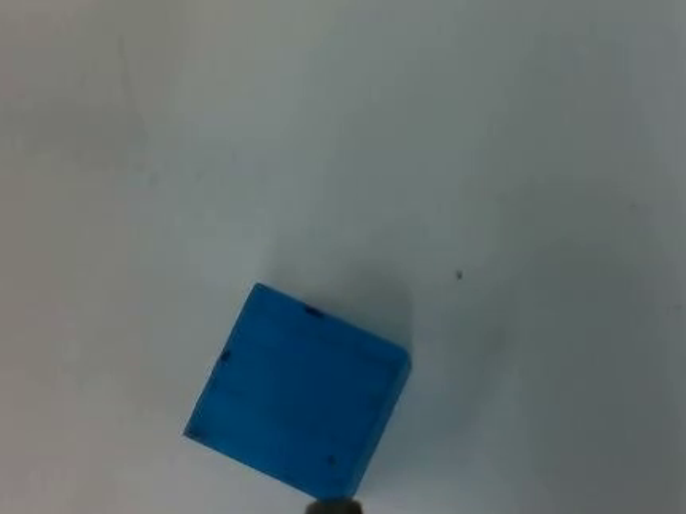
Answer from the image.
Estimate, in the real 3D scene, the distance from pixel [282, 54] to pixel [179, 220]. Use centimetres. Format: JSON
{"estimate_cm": 7.0}

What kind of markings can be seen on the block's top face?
It has a few small dark spots, mostly near its edges.

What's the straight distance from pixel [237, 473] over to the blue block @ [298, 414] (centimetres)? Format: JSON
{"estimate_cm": 6.1}

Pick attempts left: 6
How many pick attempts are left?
6 pick attempts

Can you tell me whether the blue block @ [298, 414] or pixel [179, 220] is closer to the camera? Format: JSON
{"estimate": "blue block @ [298, 414]"}

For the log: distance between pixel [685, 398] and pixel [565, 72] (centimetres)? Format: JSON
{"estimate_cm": 12.0}

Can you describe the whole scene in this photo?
A blue block with a square top face sits at an angle on a plain, pale greyish surface, seen from above. Soft shadows fall across the surface, and a small dark object pokes in at the bottom edge of the photo. The rest of the surface is mostly empty.

